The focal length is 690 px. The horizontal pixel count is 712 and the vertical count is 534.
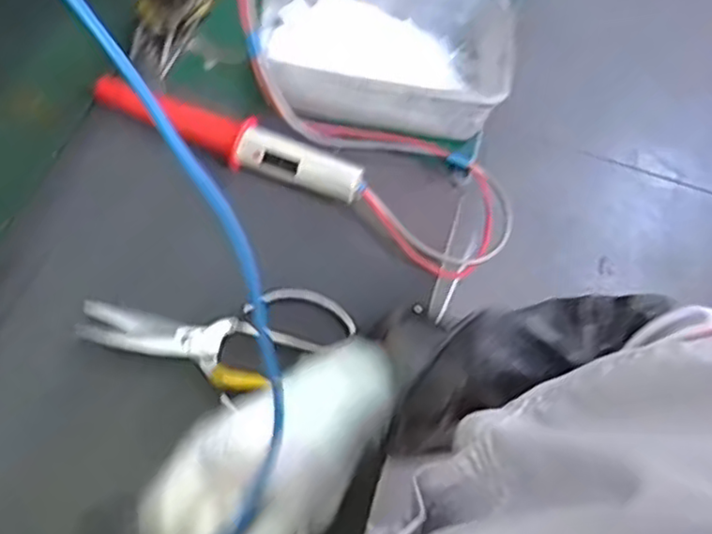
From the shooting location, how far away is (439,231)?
24.96 inches

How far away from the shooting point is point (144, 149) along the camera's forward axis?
0.567 metres

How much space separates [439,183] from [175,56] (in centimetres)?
27.8

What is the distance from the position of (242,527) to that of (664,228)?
1537 millimetres

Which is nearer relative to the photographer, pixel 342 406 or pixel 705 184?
pixel 342 406

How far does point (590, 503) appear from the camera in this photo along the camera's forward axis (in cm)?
24.6

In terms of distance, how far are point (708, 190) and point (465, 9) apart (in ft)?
3.922

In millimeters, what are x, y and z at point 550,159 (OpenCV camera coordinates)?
(442, -251, 1664)

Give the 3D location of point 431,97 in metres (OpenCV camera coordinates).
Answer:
(0.062, -0.146, 0.604)

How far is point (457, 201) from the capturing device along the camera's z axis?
24.95 inches

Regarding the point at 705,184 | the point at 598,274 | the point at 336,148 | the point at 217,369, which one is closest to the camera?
the point at 217,369

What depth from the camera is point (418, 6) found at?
695mm

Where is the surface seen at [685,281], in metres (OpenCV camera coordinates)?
(0.730, 0.031, 1.648)

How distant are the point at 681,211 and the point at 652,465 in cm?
155.5

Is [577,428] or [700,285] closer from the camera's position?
[577,428]

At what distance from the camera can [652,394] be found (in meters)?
0.273

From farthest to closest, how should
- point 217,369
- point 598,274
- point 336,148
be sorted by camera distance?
1. point 598,274
2. point 336,148
3. point 217,369

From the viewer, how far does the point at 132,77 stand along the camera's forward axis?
204 millimetres

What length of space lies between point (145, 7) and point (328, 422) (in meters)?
0.467

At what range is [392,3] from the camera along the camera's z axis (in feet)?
2.266

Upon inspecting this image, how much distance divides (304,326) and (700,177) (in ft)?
4.658

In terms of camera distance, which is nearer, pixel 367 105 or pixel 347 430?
pixel 347 430

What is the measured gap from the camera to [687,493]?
0.224 meters
